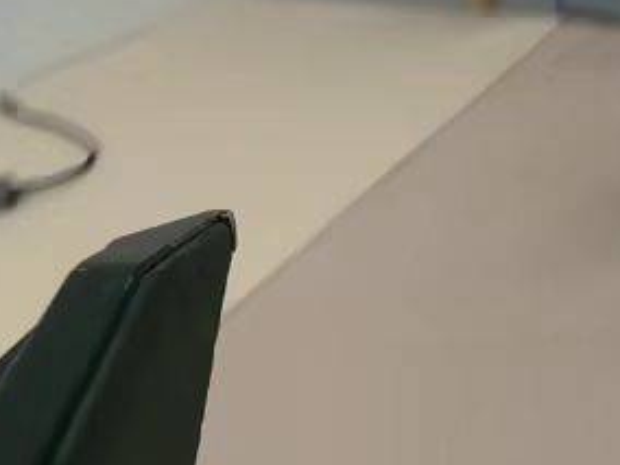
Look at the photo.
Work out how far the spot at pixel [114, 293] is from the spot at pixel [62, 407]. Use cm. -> 1.3 cm.
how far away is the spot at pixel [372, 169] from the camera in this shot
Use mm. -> 562 mm.
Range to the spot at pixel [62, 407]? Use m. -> 0.067 m.
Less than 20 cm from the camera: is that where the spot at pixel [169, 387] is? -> Yes.
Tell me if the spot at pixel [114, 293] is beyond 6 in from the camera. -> No.
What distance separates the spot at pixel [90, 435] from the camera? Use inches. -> 2.7 in.
